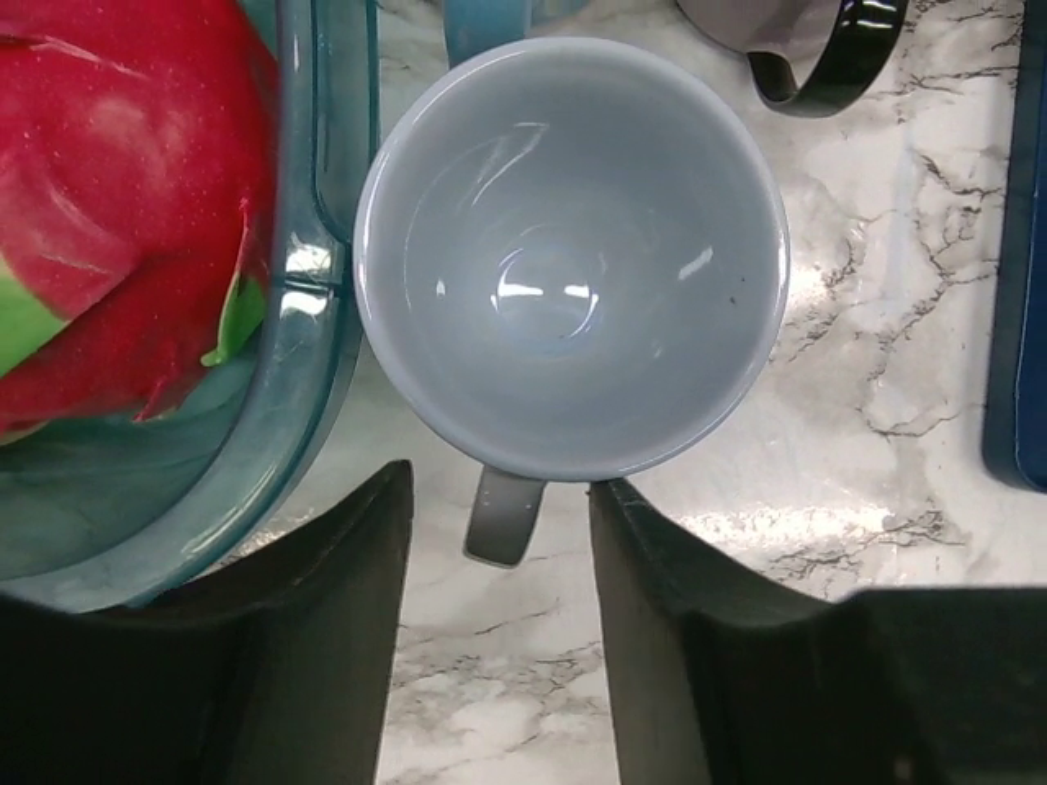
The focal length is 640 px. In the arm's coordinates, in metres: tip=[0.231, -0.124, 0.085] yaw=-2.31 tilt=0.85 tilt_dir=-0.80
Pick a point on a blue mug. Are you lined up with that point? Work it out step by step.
Blue mug: at (478, 25)
Where the gripper would land if lowered vertically: (500, 481)
Error right in the picture ~ -0.005 m
Error up in the picture ~ 0.096 m
Picture right, in the arm's axes = (cos(yaw), sin(yaw)) = (cos(-2.31), sin(-2.31)) = (-0.674, -0.739)
Picture up, in the arm's axes = (-sin(yaw), cos(yaw)) = (0.739, -0.674)
Move = error right * picture right + error up * picture up = -0.005 * (-0.674, -0.739) + 0.096 * (0.739, -0.674) = (0.074, -0.061) m
New position = tip + move = (0.231, -0.124) + (0.074, -0.061) = (0.305, -0.185) m
Length of the move = sqrt(0.074**2 + (-0.061)**2) = 0.096 m
Lined up (within 0.02 m)? 0.096 >= 0.02, so no
